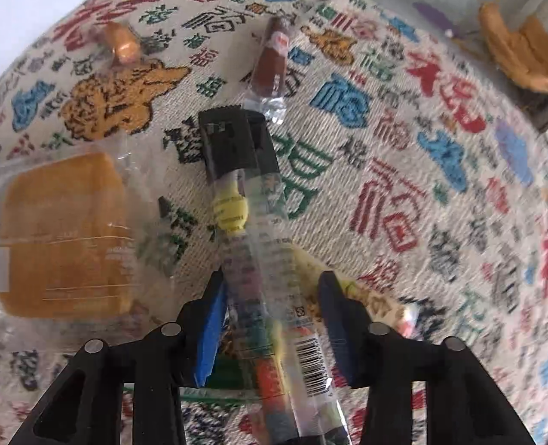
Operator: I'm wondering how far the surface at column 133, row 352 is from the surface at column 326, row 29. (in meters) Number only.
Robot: 0.276
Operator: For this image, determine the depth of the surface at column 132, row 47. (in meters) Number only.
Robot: 0.152
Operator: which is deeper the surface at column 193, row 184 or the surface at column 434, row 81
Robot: surface at column 434, row 81
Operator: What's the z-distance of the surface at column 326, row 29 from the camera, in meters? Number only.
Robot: 0.199
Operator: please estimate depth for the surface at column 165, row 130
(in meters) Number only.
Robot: 0.144
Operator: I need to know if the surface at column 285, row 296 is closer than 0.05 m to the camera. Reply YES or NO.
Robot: NO.
